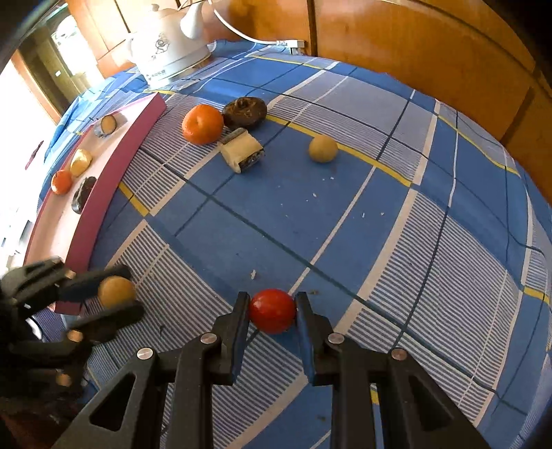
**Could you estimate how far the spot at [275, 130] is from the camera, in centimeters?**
18.8 cm

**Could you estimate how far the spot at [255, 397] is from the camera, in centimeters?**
10.5 cm

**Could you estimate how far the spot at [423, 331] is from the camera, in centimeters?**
10.7 cm

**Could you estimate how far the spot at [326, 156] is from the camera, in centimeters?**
15.8 cm

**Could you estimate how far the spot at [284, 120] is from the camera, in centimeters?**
19.3 cm

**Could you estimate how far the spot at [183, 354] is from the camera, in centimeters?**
6.5 cm

